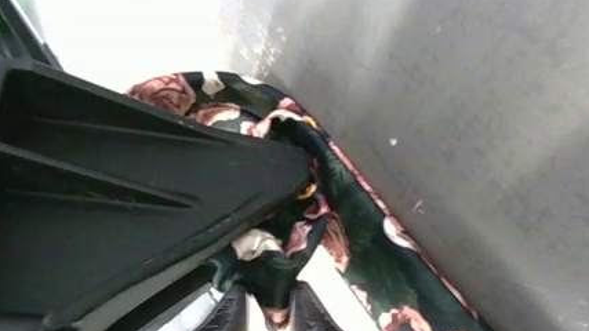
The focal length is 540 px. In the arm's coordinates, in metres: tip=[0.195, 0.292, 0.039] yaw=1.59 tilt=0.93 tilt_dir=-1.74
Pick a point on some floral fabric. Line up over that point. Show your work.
Floral fabric: at (426, 320)
Where the gripper would land: (330, 257)
Gap right in the image ~ 0.035 m
Gap up in the image ~ 0.006 m, after correcting for the viewing angle (in raw pixels, the point is below the landing spot)
Image right, in the arm's axes = (cos(yaw), sin(yaw)) = (cos(1.59), sin(1.59)) = (-0.019, 1.000)
Image up, in the arm's axes = (-sin(yaw), cos(yaw)) = (-1.000, -0.019)
Move = gap right * image right + gap up * image up = 0.035 * (-0.019, 1.000) + 0.006 * (-1.000, -0.019) = (-0.007, 0.035) m
Target = tip + move = (0.195, 0.292) + (-0.007, 0.035) = (0.188, 0.327) m
Length of the move = sqrt((-0.007)**2 + 0.035**2) = 0.036 m
Lined up already (within 0.02 m)? 0.036 >= 0.02, so no
